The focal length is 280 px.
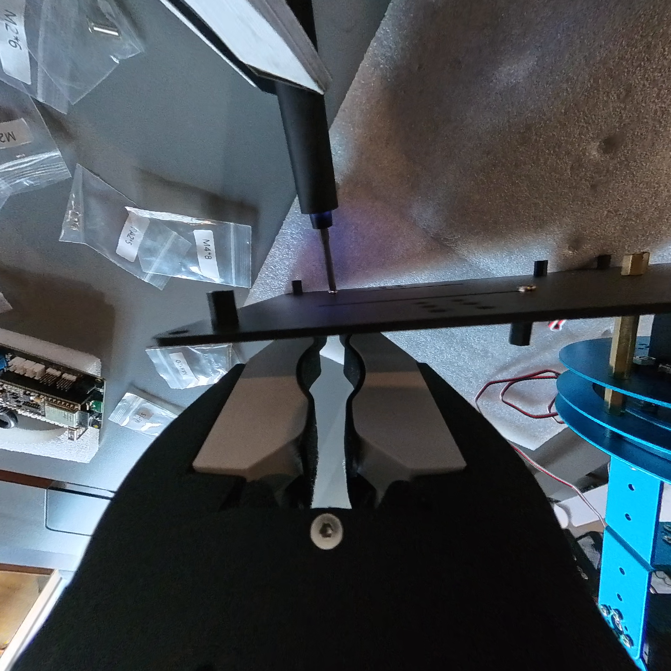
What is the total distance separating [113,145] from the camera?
139mm

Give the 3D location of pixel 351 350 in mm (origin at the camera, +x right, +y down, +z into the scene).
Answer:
(6, 6, 106)

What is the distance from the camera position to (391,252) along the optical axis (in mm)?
171

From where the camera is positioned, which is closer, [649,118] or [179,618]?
[179,618]

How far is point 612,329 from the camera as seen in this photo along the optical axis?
0.683 ft

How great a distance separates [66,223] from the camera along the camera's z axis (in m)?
0.149

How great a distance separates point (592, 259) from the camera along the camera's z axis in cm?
17.9

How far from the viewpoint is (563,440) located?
0.938ft

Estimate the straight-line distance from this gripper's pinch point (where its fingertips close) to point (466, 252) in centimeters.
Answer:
9.1

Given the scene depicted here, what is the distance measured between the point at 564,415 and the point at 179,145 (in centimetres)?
23.8

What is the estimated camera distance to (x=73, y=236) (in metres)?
0.156

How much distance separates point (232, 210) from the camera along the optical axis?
15.7 centimetres

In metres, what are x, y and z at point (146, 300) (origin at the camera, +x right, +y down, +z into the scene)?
(-0.123, -0.023, 0.183)

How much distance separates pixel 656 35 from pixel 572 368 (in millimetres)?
150

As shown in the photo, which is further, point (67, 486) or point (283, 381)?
point (67, 486)

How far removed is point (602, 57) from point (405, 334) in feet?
0.533

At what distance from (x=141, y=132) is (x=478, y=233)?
0.185 m

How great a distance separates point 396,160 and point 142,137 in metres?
0.126

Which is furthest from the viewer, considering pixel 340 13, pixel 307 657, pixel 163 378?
pixel 163 378

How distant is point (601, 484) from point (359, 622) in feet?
1.558

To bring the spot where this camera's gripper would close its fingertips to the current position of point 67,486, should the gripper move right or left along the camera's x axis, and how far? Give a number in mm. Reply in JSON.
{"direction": "left", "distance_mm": 276}

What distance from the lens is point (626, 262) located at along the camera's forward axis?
111 mm

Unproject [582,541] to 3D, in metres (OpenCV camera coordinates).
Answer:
(0.317, 0.265, 0.362)

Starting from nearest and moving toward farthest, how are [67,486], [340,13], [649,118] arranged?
[340,13]
[649,118]
[67,486]

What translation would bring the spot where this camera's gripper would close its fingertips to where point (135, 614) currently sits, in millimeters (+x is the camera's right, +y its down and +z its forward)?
(-29, 55, -111)

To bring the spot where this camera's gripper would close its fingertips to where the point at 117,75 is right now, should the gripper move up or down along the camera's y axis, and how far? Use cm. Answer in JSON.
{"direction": "up", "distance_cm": 10.1}

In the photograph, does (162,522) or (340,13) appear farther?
(340,13)
